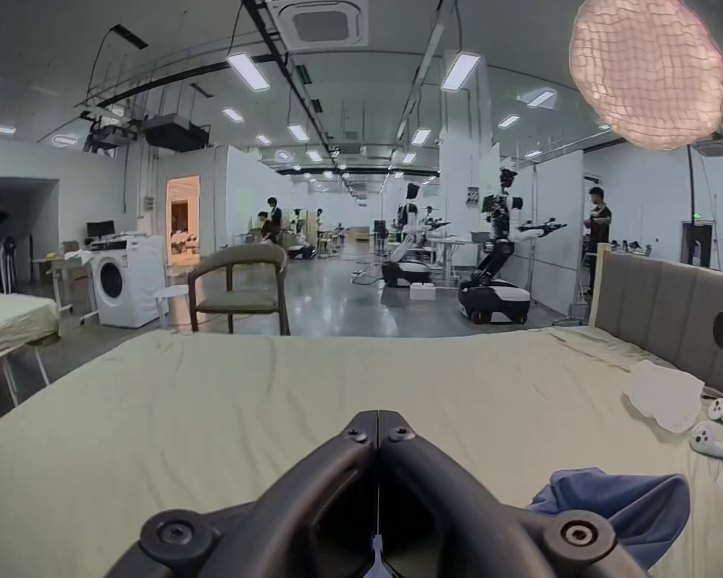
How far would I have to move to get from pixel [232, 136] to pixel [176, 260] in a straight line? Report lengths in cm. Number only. 376
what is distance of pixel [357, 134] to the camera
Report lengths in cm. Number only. 777
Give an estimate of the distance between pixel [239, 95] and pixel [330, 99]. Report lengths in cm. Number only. 250
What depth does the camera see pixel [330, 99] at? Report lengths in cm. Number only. 698
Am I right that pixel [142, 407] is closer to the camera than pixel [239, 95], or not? Yes.
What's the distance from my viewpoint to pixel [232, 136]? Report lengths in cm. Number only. 702
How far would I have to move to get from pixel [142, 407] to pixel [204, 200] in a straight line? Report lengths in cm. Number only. 732
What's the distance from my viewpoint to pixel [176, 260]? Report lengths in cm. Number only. 674
